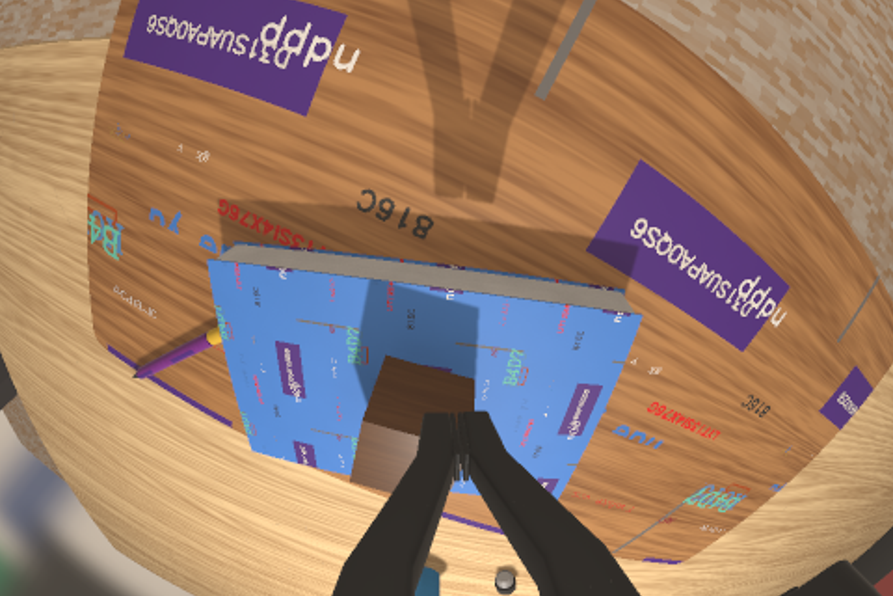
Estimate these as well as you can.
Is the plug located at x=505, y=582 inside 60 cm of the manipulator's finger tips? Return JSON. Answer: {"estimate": true}
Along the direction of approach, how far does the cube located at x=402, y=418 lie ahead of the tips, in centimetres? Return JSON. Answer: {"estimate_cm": 1.5}
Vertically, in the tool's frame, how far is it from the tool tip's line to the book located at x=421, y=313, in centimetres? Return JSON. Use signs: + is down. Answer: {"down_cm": -3.1}
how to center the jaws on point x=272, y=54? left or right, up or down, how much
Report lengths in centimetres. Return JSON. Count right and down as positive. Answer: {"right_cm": -8.3, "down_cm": -15.4}
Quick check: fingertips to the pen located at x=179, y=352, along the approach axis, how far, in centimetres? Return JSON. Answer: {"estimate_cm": 9.5}
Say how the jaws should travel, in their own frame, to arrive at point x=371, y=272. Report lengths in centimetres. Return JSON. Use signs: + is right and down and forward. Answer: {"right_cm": -3.6, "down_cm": -4.8, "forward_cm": 5.1}
